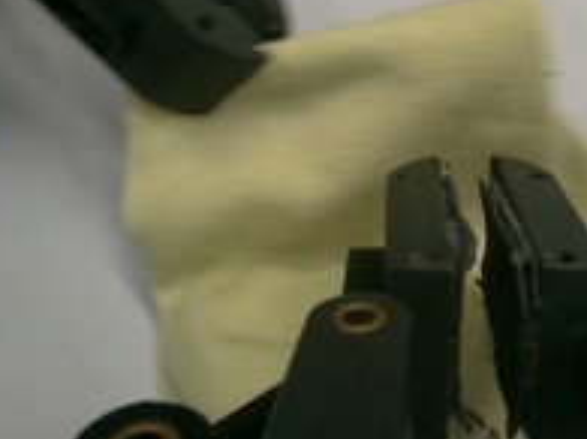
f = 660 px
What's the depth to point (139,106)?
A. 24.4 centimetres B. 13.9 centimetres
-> B
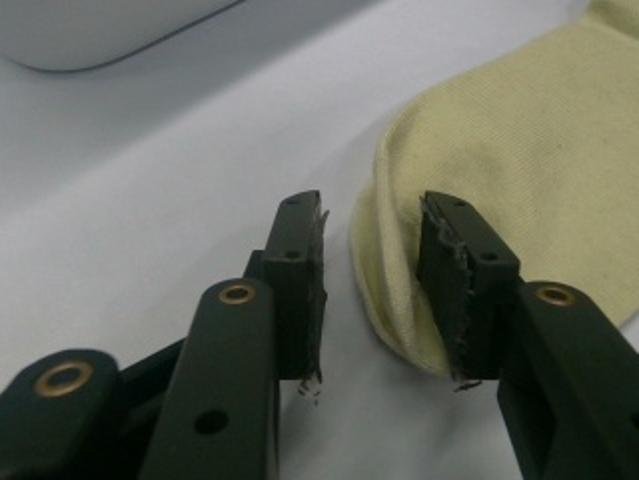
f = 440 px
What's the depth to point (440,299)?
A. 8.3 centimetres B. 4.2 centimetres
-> A
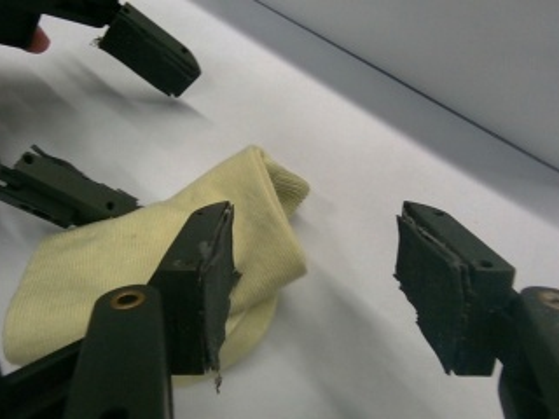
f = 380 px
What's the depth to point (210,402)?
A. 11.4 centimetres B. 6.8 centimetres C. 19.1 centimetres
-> A
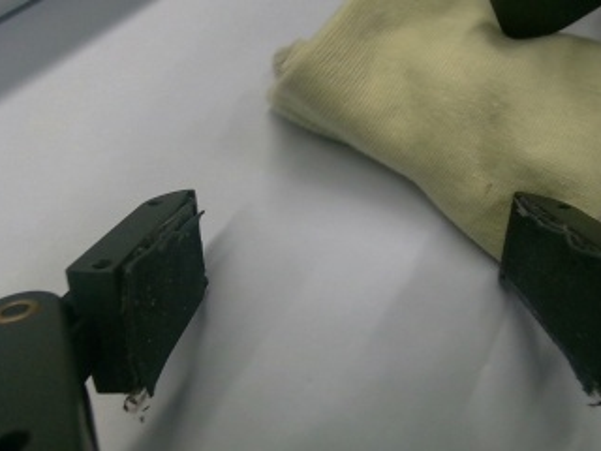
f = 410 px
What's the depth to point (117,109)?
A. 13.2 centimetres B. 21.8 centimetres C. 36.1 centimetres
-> A
